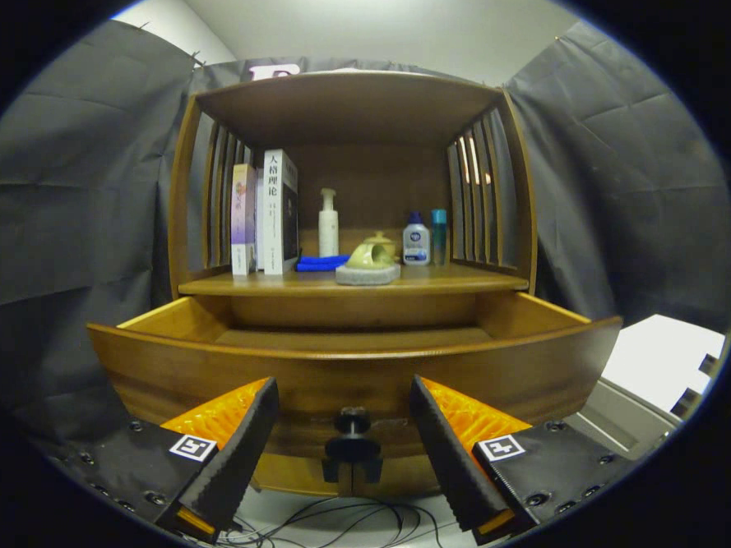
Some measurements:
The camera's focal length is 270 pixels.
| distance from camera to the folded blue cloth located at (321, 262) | 52.6cm |
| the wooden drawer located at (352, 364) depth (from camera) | 16.0cm |
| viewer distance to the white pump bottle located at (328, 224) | 58.0cm |
